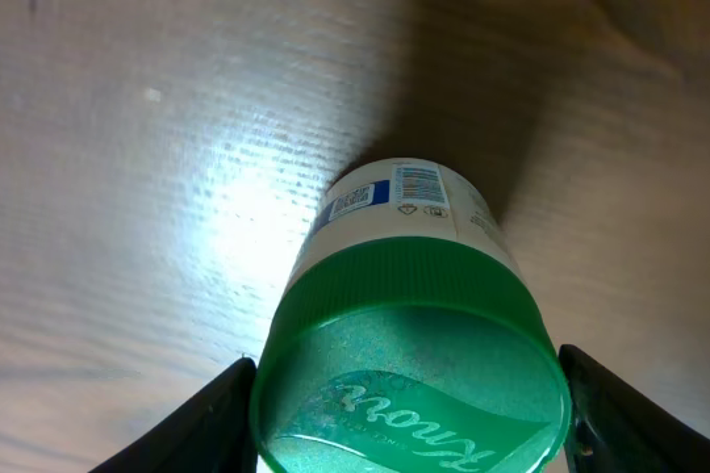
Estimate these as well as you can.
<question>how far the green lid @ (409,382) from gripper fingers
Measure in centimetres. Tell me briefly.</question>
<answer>The distance separating the green lid @ (409,382) from the fingertips is 1.5 centimetres.</answer>
